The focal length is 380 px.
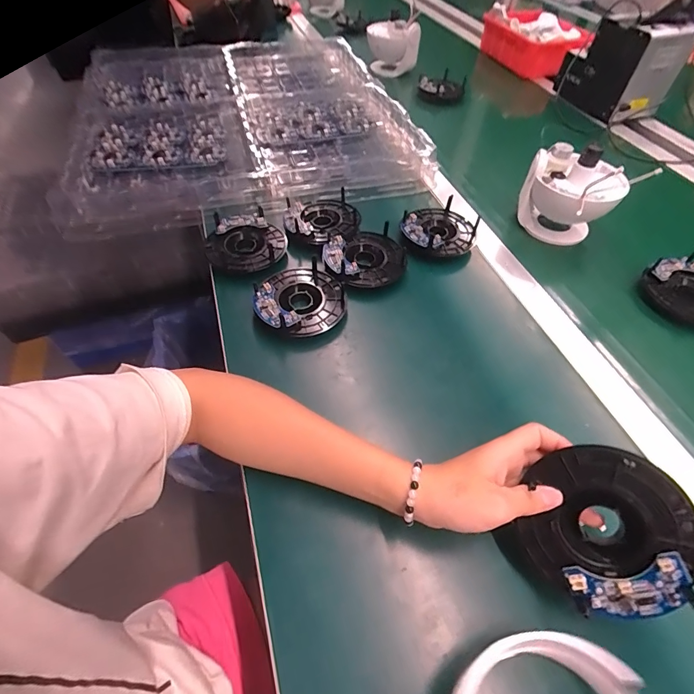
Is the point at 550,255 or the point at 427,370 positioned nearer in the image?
the point at 427,370

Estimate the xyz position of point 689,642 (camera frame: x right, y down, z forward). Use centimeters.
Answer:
(24.1, 20.8, 26.7)

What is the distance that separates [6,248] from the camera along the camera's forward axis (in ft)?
3.579

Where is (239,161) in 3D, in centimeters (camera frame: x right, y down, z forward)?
(-16.1, -27.8, 56.7)

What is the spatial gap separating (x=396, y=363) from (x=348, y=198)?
302 millimetres

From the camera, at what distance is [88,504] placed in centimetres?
22.8

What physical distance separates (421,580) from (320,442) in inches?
4.93

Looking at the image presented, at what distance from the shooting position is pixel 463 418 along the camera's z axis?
14.36 inches

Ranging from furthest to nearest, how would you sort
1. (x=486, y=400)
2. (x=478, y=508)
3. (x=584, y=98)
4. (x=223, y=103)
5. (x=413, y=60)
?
1. (x=413, y=60)
2. (x=584, y=98)
3. (x=223, y=103)
4. (x=486, y=400)
5. (x=478, y=508)

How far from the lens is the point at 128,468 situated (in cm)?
24.7

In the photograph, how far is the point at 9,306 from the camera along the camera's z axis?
0.964 meters

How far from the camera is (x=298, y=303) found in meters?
0.432

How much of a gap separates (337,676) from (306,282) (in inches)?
13.96

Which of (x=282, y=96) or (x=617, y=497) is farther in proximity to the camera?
(x=282, y=96)

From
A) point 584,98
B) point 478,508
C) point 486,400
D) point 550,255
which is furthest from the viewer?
point 584,98

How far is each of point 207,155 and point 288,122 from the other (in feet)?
0.554

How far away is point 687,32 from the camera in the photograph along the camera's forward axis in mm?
694

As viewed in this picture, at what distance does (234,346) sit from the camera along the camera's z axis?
0.423 m

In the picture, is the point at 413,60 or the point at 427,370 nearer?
the point at 427,370

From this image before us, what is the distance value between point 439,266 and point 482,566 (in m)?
0.343

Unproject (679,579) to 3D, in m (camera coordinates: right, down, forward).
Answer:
(0.196, 0.137, 0.224)

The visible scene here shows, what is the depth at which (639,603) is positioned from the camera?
23.1 centimetres

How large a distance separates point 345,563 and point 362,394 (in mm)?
147
